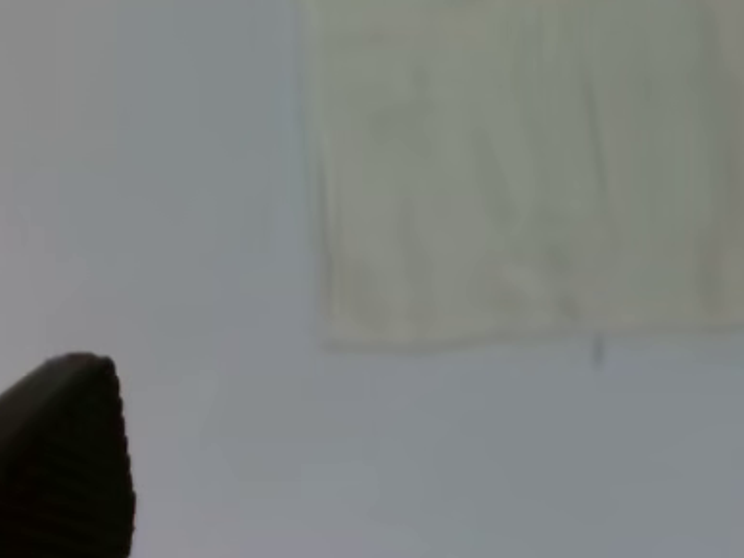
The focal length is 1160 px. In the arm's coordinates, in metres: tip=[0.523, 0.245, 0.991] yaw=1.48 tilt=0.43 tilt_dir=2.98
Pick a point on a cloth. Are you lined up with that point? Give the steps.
Cloth: pixel (687, 41)
Where the gripper would land: (478, 221)
Offset right in the image ≈ 0.070 m
Offset up in the image ≈ 0.060 m
Image right, in the arm's axes = (cos(yaw), sin(yaw)) = (cos(1.48), sin(1.48)) = (0.091, 0.996)
Image up, in the arm's axes = (-sin(yaw), cos(yaw)) = (-0.996, 0.091)
Move = offset right * image right + offset up * image up = 0.070 * (0.091, 0.996) + 0.060 * (-0.996, 0.091) = (-0.053, 0.075) m
Target = tip + move = (0.523, 0.245) + (-0.053, 0.075) = (0.470, 0.320) m
Length of the move = sqrt((-0.053)^2 + 0.075^2) = 0.092 m
Lined up (within 0.02 m)? 0.092 >= 0.02, so no
